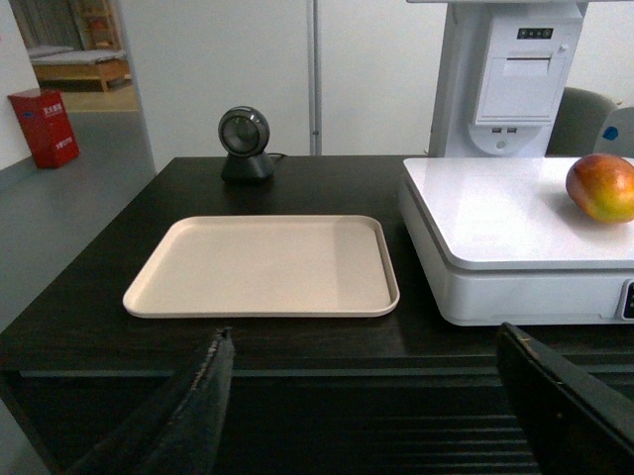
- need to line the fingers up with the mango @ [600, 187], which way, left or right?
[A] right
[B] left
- [A]
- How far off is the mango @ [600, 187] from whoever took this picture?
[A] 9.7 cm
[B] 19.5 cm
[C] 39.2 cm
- [C]
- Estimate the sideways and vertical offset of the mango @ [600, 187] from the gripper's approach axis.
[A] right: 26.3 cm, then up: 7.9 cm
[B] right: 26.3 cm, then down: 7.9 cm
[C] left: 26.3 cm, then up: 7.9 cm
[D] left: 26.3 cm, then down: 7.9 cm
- [B]
